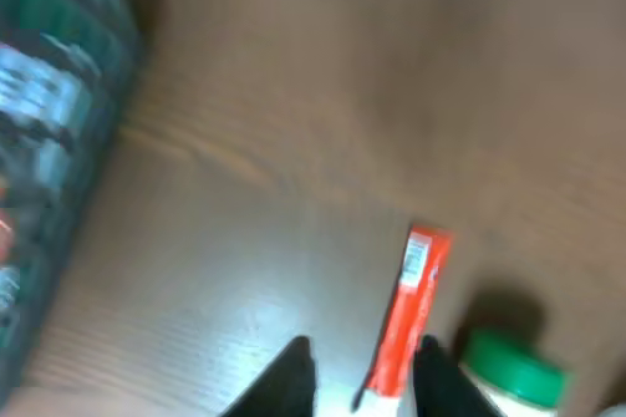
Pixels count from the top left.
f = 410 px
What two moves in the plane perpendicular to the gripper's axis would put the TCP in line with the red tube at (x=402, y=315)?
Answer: right 0.030 meters, down 0.125 meters
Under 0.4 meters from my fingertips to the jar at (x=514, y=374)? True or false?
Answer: true
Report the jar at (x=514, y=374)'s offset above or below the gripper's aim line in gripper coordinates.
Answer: down 0.123 meters
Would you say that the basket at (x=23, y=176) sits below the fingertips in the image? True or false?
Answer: false
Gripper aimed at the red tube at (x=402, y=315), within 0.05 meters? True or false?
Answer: false
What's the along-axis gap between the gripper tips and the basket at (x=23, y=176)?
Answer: approx. 0.146 meters
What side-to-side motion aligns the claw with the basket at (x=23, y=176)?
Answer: left 0.196 meters
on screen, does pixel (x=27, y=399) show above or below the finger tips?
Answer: below
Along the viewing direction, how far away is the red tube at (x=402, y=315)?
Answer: approx. 0.296 meters
